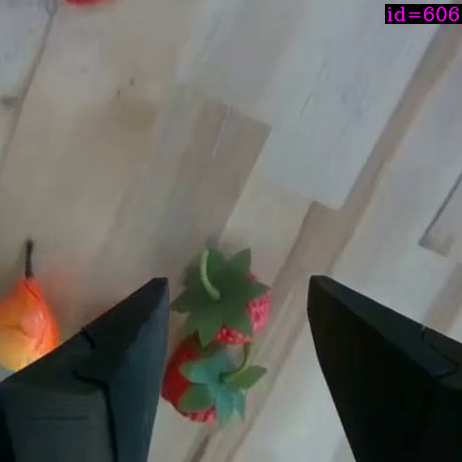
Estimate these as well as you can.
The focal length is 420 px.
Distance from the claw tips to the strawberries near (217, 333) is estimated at 61 mm.
